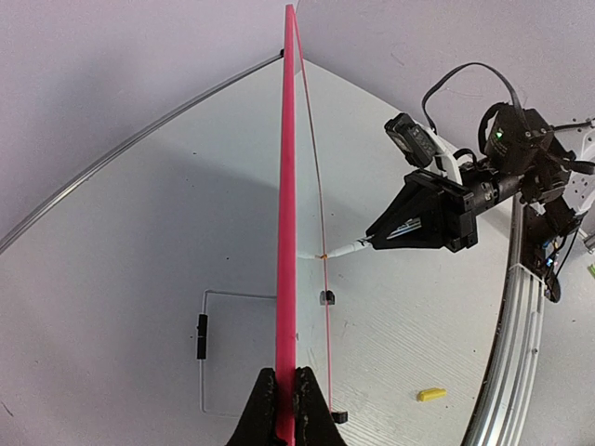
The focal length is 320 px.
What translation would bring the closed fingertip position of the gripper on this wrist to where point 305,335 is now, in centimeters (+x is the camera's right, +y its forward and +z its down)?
(2.0, 29.0, 9.9)

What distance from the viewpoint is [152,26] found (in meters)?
0.418

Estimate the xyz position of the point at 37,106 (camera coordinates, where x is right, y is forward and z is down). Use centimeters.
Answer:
(-34.7, 32.2, -15.3)

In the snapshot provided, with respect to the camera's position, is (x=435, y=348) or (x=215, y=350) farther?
(x=435, y=348)

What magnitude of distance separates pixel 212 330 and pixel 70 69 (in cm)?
40.8

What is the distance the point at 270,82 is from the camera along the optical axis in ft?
2.256

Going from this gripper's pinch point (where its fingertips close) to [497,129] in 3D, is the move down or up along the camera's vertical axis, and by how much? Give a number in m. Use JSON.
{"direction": "up", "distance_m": 0.139}

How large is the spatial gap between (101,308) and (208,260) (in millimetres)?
160

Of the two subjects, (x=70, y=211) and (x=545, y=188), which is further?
(x=70, y=211)

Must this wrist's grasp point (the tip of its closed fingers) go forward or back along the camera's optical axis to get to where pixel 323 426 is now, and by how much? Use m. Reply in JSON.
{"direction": "back", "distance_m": 0.032}

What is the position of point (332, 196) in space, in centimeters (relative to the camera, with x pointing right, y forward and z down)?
(7.2, 52.7, -3.5)

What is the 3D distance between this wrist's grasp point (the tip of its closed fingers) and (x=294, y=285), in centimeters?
3.1

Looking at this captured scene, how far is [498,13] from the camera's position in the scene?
477mm

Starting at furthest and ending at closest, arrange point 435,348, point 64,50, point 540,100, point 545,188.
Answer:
point 540,100 → point 435,348 → point 64,50 → point 545,188

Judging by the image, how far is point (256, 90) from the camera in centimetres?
65.7

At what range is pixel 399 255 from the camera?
48.5 centimetres

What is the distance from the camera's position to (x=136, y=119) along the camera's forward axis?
1.696ft

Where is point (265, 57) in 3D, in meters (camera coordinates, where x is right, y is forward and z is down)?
(-0.064, 0.770, -0.427)

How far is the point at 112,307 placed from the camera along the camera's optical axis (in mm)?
349

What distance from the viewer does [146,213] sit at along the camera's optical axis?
0.435 m

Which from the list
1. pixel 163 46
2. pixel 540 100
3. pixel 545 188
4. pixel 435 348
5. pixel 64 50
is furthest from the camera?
pixel 540 100

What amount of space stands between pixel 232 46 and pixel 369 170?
0.406 metres

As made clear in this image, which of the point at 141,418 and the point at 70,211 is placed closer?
the point at 141,418

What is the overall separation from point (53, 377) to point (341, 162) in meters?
0.574

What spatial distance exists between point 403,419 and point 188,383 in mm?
278

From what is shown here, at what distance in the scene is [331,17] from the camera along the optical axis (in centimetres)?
71.6

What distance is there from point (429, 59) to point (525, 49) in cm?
24.0
